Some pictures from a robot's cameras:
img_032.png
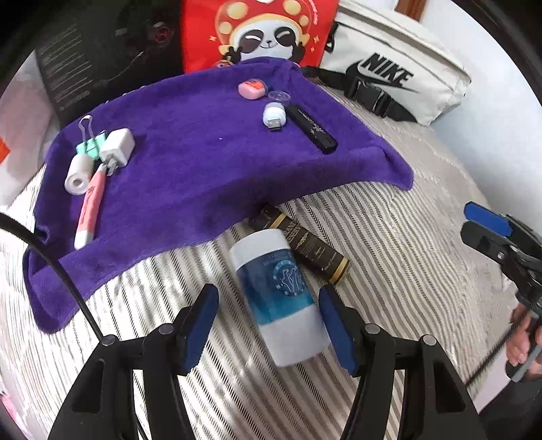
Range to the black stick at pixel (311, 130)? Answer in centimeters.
~19.0 centimeters
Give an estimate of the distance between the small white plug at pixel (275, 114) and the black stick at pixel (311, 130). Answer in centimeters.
~4.1 centimeters
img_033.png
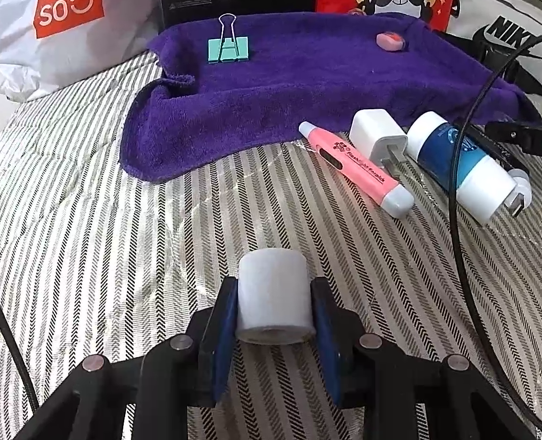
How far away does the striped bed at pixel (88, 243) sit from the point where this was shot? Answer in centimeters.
~14.2 centimeters
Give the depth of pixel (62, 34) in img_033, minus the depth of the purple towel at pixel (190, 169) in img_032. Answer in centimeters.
4.8 centimeters
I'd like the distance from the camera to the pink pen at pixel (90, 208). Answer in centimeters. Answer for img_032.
~12.6 centimeters
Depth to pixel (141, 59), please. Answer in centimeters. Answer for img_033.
~30.5 centimeters
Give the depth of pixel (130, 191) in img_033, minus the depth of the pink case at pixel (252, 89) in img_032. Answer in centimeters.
-4.2 centimeters
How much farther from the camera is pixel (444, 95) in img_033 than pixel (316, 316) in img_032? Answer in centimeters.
8.3 centimeters
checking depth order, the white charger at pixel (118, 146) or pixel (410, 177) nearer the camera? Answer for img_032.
the white charger at pixel (118, 146)
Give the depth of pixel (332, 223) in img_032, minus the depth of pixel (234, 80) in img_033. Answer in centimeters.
-7.6 centimeters
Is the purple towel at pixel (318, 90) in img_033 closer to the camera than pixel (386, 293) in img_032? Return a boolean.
false
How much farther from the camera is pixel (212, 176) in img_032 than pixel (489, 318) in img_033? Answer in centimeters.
5.3 centimeters
